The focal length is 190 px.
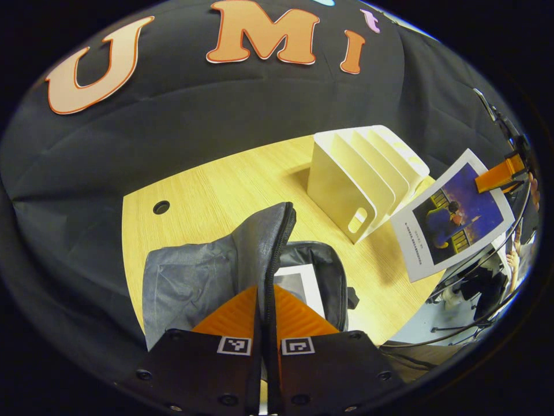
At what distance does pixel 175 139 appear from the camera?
47.3 centimetres

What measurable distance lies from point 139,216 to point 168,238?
161 millimetres

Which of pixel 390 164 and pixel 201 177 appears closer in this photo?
pixel 390 164

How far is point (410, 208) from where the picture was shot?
34.0cm

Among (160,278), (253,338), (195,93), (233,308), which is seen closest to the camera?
(253,338)

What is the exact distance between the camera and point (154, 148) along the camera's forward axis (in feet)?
1.481

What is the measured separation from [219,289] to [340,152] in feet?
1.537

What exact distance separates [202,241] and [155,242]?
13.7cm

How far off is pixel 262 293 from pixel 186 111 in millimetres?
551

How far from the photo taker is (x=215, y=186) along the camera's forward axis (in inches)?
21.72

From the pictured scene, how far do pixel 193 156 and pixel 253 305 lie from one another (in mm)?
604

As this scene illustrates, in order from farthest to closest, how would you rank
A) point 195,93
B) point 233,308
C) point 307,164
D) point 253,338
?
point 307,164 → point 195,93 → point 233,308 → point 253,338

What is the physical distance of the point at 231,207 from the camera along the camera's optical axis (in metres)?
0.496

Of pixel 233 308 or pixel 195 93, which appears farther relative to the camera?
pixel 195 93

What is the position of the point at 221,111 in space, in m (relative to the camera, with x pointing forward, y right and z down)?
(0.487, -0.165, -0.344)

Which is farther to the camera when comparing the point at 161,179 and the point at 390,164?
the point at 161,179

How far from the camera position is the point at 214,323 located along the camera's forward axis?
0.257ft

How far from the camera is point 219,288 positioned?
1.042ft

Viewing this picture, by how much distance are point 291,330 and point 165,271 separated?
14.12 inches

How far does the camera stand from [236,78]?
1.342 ft

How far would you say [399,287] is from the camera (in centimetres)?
34.8

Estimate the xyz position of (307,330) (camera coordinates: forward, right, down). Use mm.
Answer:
(77, 18, 73)

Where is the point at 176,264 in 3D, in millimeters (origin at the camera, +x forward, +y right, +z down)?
(339, -216, 138)
